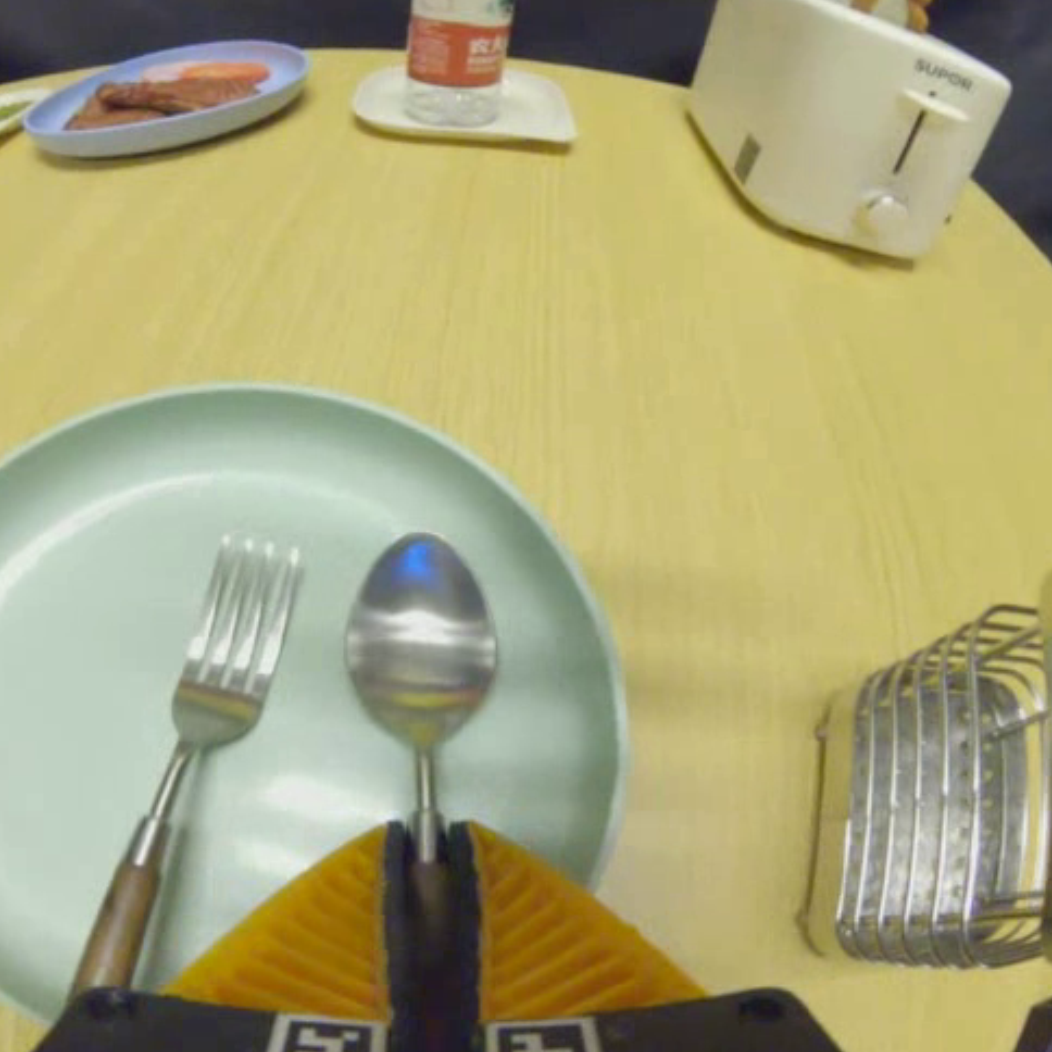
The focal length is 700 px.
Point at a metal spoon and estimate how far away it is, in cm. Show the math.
Location: (420, 644)
Edges: (373, 716), (495, 670)
Size in pixels = √((495 - 373)² + (716 - 670)²) = 130 px
Actual size ≈ 3.2 cm
Distance = focal length × actual size / size in pixels = 700 × 3.2 / 130 = 17.2 cm
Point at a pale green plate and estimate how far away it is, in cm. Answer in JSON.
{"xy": [16, 687], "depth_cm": 15.9}
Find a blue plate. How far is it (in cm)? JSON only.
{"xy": [170, 138], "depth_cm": 32.0}
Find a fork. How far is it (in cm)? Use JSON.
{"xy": [211, 687], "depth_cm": 16.5}
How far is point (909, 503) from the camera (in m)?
0.226
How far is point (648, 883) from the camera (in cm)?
14.7
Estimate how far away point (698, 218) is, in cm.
32.8
